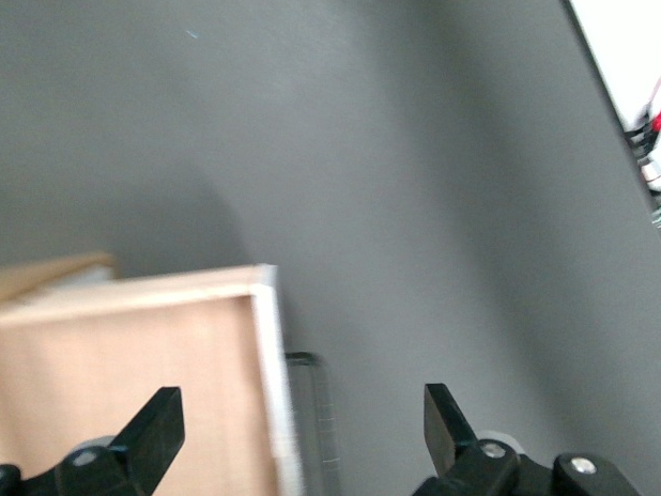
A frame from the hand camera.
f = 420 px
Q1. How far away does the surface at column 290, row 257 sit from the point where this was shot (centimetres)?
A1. It's about 47.4 cm away.

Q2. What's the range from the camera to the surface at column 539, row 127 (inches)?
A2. Approximately 17.7 in.

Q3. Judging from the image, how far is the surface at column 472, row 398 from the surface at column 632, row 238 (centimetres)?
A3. It's about 26.3 cm.

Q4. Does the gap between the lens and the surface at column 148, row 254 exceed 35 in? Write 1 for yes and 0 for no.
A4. 0

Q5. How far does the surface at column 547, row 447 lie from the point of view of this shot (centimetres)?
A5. Close to 51.7 cm.

